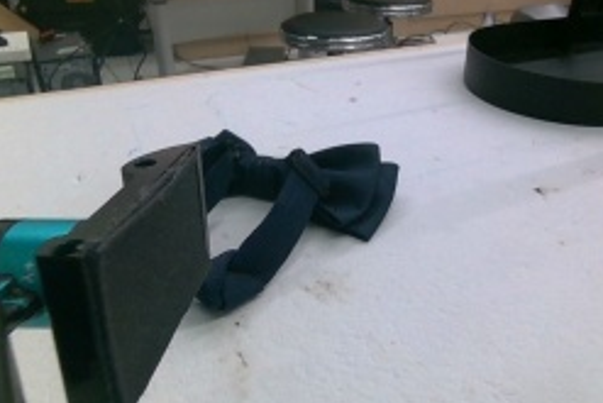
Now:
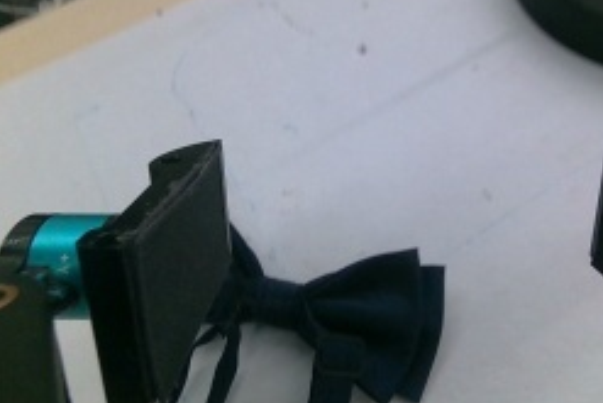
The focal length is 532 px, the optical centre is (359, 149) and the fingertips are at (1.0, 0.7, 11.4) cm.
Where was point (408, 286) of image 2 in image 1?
[368, 165]
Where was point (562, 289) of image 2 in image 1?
[492, 200]
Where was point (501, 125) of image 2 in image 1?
[451, 133]
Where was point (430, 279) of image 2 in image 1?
[386, 170]
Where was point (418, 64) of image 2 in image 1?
[392, 107]
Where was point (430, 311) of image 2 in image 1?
[383, 184]
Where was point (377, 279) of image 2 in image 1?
[343, 162]
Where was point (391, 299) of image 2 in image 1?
[353, 169]
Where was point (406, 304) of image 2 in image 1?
[365, 172]
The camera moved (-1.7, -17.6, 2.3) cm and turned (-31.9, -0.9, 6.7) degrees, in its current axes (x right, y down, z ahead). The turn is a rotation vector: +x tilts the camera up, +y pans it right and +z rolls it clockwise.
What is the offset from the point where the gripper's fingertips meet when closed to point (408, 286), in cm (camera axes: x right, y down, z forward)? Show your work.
In image 1: (368, 165)
Lens distortion: small
With the camera's turn undone = (368, 165) rotated by (31.9, 0.9, -6.7) degrees = (361, -162)
Shift in y = -162 - 286 = -448 px
Pixels from centre = -162 - 149 = -311 px
Depth = (focal length * move down - pixels from centre * move ahead) / shift = (532 * (-17.6) - (-311) * 2.3) / (-448) = (-9363.2 - (-715.3)) / (-448) = -8647.9 / (-448) = 19.3 cm
Right of the camera = (x - centre x) * depth / focal length = (408 - 359) * 19.3 / 532 = 1.8 cm
Down from the camera = (y - centre y) * depth / focal length = (286 - 149) * 19.3 / 532 = 5.0 cm
Offset = (right, down, depth) - fingertips = (1.8, 5.0, 19.3) - (1.0, 0.7, 11.4) = (0.8, 4.3, 7.9) cm
Between the fingers? no
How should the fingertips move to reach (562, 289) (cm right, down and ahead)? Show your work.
In image 1: (492, 200)
Lens distortion: small
With the camera's turn undone = (492, 200) rotated by (31.9, 0.9, -6.7) degrees = (504, -135)
Shift in y = -135 - 289 = -424 px
Pixels from centre = -135 - 149 = -284 px
Depth = (focal length * move down - pixels from centre * move ahead) / shift = (532 * (-17.6) - (-284) * 2.3) / (-424) = (-9363.2 - (-653.2)) / (-424) = -8710 / (-424) = 20.5 cm
Right of the camera = (x - centre x) * depth / focal length = (562 - 359) * 20.5 / 532 = 7.8 cm
Down from the camera = (y - centre y) * depth / focal length = (289 - 149) * 20.5 / 532 = 5.4 cm
Offset = (right, down, depth) - fingertips = (7.8, 5.4, 20.5) - (1.0, 0.7, 11.4) = (6.8, 4.7, 9.1) cm
Between the fingers? no
